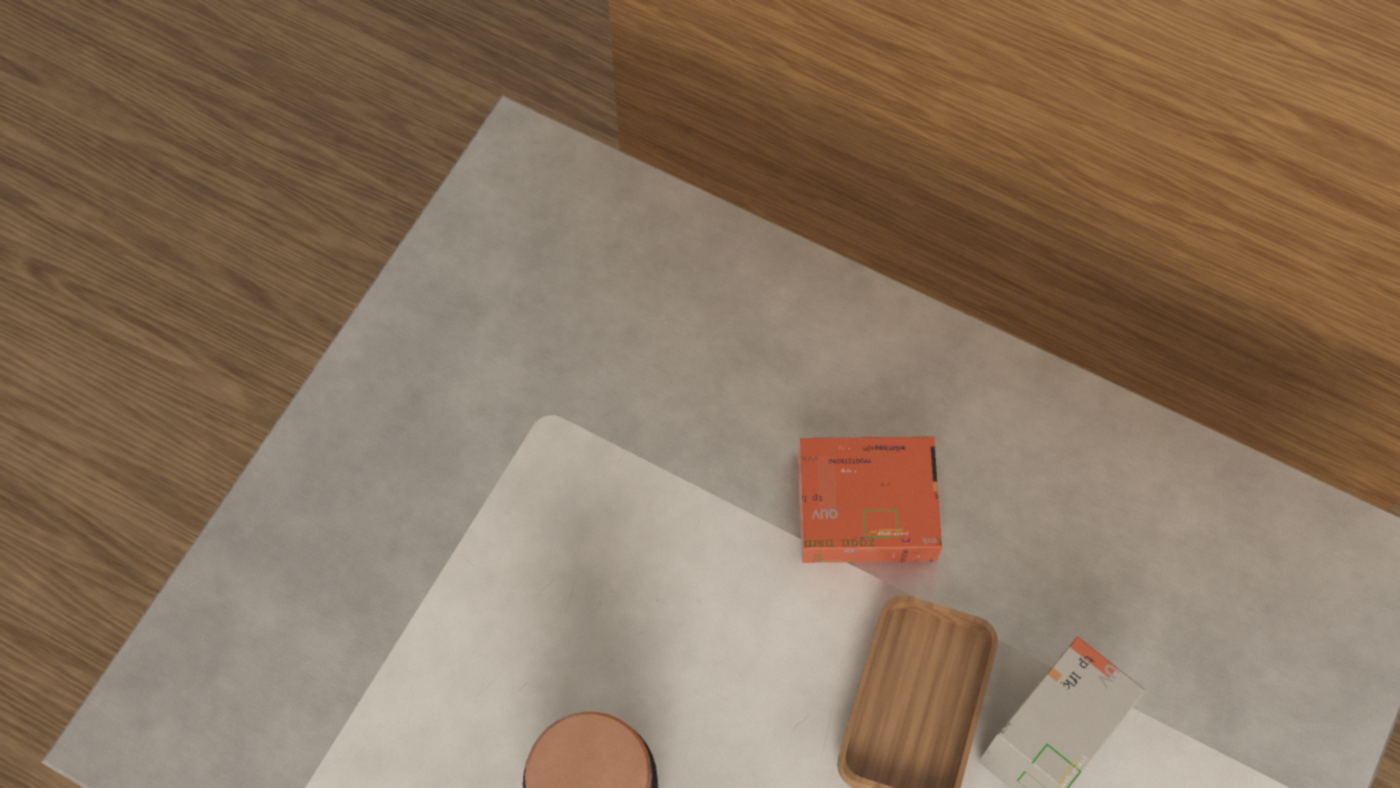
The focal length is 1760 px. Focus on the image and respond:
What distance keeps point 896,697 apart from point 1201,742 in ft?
0.610

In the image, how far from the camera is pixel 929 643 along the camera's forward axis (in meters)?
1.087

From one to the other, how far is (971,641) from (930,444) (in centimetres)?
12.6

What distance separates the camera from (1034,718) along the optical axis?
0.997 meters

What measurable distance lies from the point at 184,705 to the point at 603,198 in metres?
0.433

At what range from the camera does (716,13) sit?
1334mm

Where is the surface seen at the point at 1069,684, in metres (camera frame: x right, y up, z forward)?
(0.211, -0.166, 1.005)

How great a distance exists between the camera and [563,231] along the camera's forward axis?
1.207 m

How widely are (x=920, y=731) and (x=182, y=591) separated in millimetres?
466

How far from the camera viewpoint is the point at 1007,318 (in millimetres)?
1506

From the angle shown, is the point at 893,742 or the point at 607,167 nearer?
the point at 893,742

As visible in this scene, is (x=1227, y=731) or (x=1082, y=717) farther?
(x=1227, y=731)

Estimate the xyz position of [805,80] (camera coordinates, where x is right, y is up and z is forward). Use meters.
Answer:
(0.081, 0.241, 1.350)

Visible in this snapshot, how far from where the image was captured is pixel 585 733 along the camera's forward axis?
91.8 cm

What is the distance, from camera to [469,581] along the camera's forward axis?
1.106 meters

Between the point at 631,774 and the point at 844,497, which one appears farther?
the point at 844,497

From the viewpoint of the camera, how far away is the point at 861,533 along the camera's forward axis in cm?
108.9

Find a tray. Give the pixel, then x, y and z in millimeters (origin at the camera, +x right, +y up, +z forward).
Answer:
(918,697), at (133, -185, 1073)
